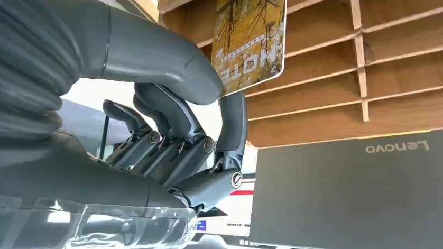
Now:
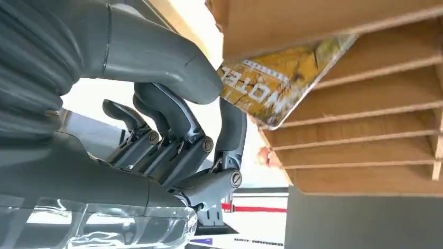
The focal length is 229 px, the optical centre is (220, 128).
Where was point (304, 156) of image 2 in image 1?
[252, 109]
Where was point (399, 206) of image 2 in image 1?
[354, 162]
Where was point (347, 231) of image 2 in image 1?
[307, 189]
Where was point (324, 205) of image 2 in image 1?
[287, 168]
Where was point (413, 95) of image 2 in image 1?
[331, 32]
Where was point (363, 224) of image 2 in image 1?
[322, 182]
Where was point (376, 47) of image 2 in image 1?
out of view
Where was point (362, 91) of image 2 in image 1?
[290, 34]
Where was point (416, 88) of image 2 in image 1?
[334, 26]
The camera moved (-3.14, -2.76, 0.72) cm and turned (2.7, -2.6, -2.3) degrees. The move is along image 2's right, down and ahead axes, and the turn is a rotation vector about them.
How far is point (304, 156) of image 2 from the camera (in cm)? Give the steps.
Same point in image 1: (252, 109)
Lens distortion: small
Corrected for the turn = (252, 109) rotated by (-2.7, 2.6, 2.3) degrees = (263, 121)
Shift in x = 263 - 304 = -41 px
Pixels from centre = 263 - 220 = 43 px
Depth = (focal length * move right - pixels from centre * move ahead) / shift = (229 * (-3.14) - 43 * 0.72) / (-41) = (-719.06 - 30.96) / (-41) = -750.02 / (-41) = 18.3 cm
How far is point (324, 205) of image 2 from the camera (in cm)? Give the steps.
Same point in image 1: (287, 168)
Lens distortion: small
Corrected for the turn = (287, 168) rotated by (-2.7, 2.6, 2.3) degrees = (297, 183)
Shift in x = 297 - 324 = -27 px
Pixels from centre = 297 - 220 = 77 px
Depth = (focal length * move right - pixels from centre * move ahead) / shift = (229 * (-3.14) - 77 * 0.72) / (-27) = (-719.06 - 55.44) / (-27) = -774.5 / (-27) = 28.7 cm
